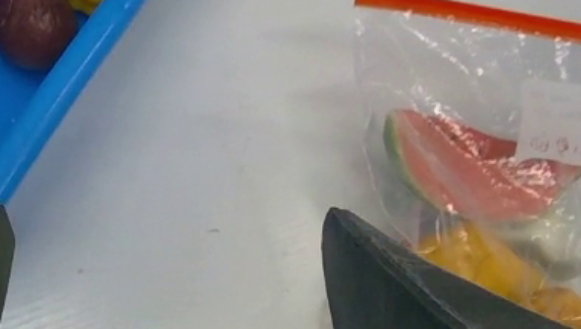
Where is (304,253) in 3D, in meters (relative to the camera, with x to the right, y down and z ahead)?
(0.008, 0.060, 0.450)

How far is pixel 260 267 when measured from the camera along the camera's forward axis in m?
0.433

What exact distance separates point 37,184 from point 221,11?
0.201 metres

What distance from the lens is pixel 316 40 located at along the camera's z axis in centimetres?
53.0

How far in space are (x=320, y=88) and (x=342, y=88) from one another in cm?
2.0

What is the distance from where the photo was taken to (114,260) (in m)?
0.395

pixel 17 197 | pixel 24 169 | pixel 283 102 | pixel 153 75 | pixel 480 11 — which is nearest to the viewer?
pixel 24 169

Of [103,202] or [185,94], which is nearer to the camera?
[103,202]

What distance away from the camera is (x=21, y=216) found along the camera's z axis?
0.382 metres

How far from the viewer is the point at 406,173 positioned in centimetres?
44.3

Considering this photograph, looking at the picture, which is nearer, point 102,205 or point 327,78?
point 102,205

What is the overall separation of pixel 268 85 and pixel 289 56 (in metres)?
0.034

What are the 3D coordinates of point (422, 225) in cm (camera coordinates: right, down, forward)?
(8.1, 3.8, 43.5)

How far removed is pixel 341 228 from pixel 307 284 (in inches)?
12.41

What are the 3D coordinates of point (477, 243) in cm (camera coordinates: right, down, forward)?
(10.8, 4.6, 41.1)

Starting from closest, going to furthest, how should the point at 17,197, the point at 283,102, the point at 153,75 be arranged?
the point at 17,197
the point at 153,75
the point at 283,102

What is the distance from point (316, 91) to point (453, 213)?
0.467 ft

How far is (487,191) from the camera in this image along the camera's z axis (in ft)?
1.433

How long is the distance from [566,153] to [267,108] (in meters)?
0.197

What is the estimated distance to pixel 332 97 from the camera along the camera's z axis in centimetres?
51.2

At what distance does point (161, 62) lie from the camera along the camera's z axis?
0.465 meters

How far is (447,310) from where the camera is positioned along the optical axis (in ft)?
0.296
